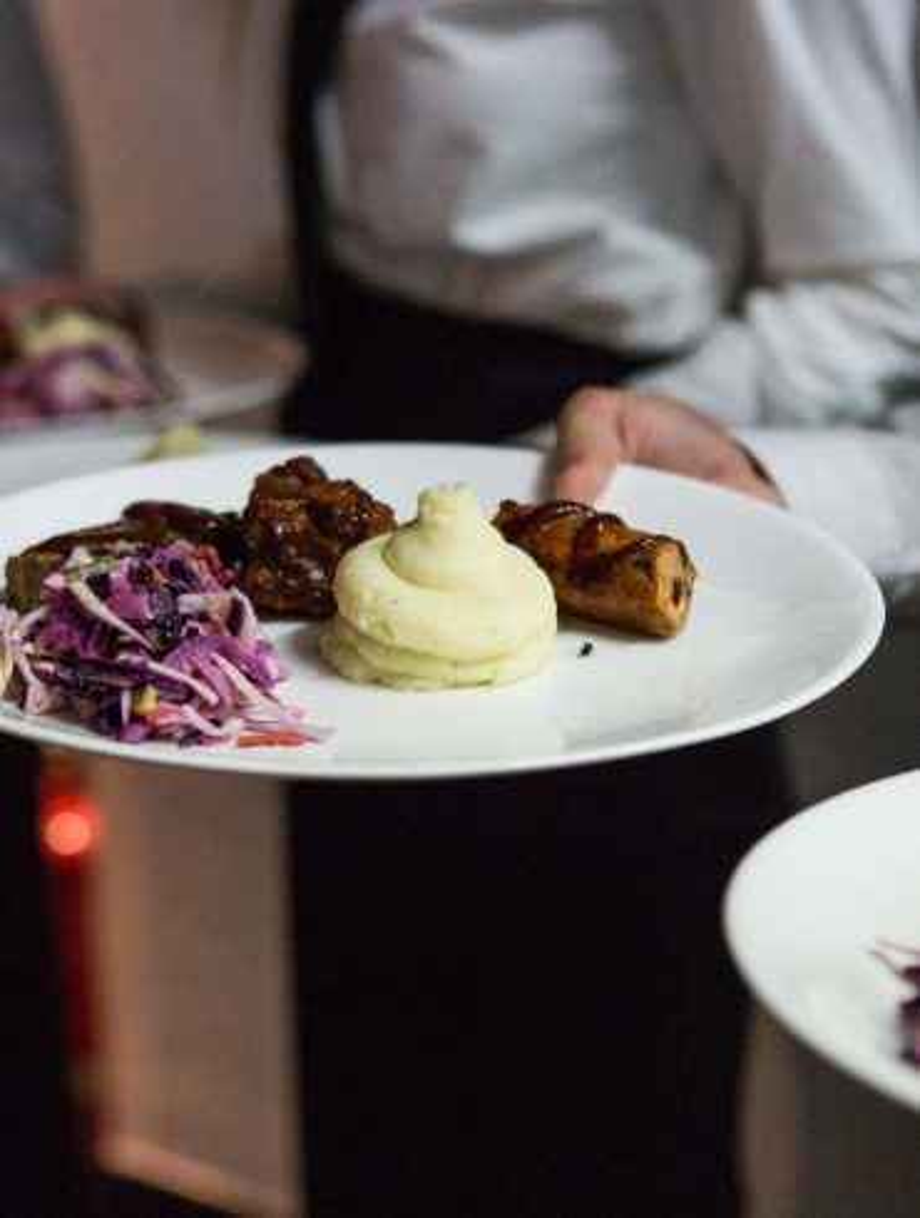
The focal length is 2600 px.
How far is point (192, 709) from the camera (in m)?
0.736
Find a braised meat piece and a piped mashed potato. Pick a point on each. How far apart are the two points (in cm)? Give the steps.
Braised meat piece: pixel (605, 565), depth: about 79.3 cm
Piped mashed potato: pixel (441, 602), depth: about 77.0 cm
Offset in the image plane: about 5.1 cm
Depth offset = 79.3 - 77.0 = 2.3 cm
Straight-line distance = sqrt(offset in the image plane^2 + depth offset^2) = sqrt(5.1^2 + 2.3^2) = 5.6 cm
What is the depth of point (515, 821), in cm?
72.1
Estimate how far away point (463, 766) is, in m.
0.700
